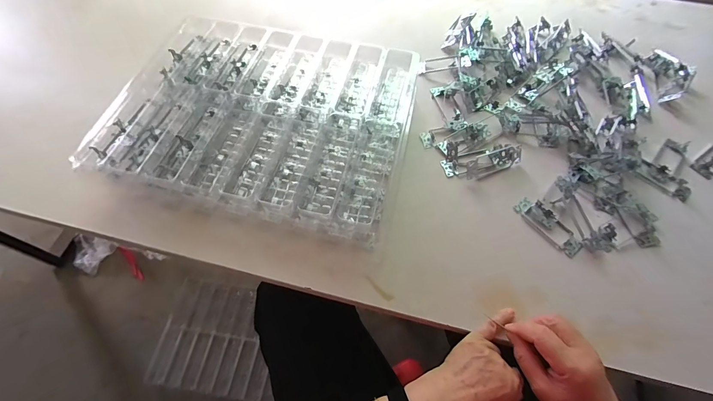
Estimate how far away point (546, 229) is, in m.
0.494
